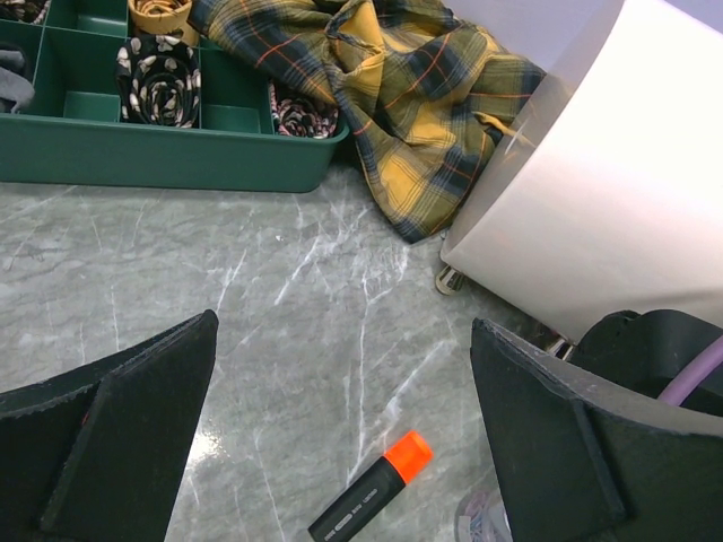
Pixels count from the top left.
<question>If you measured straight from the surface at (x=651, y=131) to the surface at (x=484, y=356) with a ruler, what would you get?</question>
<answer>Close to 7.8 inches.</answer>
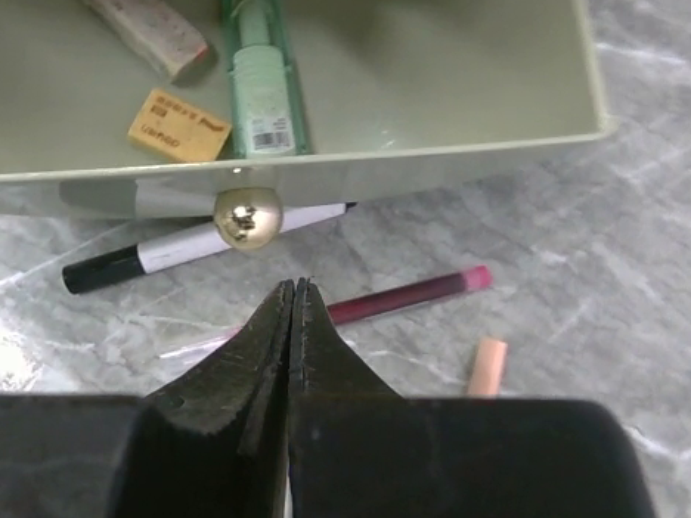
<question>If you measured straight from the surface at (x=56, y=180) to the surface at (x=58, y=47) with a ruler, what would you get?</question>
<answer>Close to 3.7 inches.</answer>
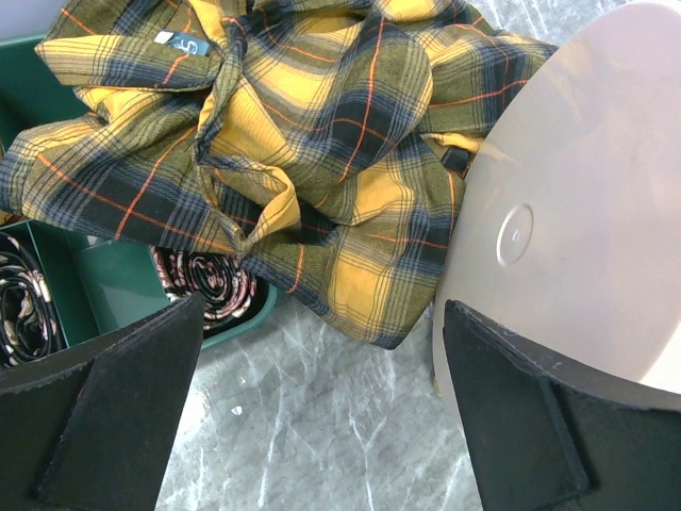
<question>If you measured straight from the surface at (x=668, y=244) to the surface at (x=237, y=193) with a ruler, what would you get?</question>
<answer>Close to 8.2 inches.</answer>
